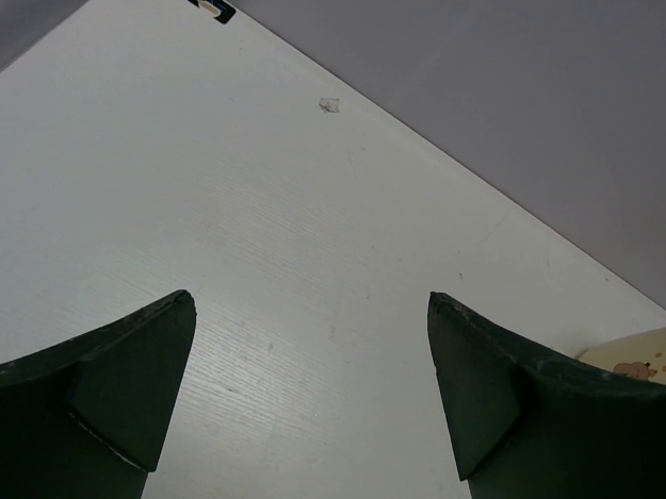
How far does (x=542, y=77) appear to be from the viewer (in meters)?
0.46

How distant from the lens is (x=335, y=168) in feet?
1.60

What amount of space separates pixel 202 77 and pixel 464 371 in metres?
0.44

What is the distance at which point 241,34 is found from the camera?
49.8 centimetres

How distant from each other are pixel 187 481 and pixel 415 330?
0.26 meters

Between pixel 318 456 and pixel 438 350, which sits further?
pixel 318 456

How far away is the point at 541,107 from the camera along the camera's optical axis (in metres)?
0.49

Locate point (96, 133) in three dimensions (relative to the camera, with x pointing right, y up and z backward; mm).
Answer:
(-217, 107, -377)

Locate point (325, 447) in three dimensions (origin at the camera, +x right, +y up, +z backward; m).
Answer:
(-0.007, -0.176, -0.367)

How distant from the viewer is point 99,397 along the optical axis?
0.09 m

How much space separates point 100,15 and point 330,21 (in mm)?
247

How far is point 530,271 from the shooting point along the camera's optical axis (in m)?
0.58

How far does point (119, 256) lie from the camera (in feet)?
1.14

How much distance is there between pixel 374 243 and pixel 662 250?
444 mm

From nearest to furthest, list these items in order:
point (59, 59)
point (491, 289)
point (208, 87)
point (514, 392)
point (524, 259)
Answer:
point (514, 392) < point (59, 59) < point (208, 87) < point (491, 289) < point (524, 259)

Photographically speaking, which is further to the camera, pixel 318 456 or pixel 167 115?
pixel 167 115

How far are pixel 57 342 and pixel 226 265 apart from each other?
0.15m

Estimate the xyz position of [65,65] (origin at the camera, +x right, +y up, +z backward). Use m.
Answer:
(-0.253, 0.174, -0.387)

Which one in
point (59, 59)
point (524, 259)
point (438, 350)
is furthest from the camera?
point (524, 259)

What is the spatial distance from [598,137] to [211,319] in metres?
0.48

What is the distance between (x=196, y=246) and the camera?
38.1 centimetres

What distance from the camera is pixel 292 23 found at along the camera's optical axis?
0.51m

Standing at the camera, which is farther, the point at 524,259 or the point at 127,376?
the point at 524,259
